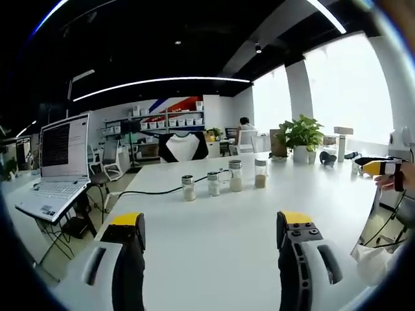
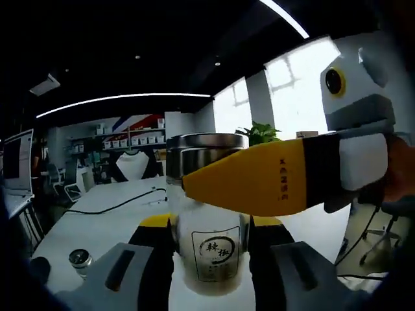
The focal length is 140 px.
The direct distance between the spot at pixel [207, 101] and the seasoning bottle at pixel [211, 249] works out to 4.92 metres.
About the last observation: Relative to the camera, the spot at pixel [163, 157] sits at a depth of 2.85 metres.
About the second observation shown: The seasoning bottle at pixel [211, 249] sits 0.07 metres from the camera.
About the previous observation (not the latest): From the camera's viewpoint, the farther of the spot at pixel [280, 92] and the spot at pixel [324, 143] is the spot at pixel [280, 92].
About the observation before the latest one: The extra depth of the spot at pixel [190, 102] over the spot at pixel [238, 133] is 2.54 metres.
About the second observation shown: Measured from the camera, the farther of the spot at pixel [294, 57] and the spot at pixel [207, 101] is the spot at pixel [207, 101].
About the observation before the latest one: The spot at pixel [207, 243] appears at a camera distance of 0.26 metres.
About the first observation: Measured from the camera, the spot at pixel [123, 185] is 2.38 metres away.
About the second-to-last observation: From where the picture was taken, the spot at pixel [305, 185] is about 0.50 metres away.
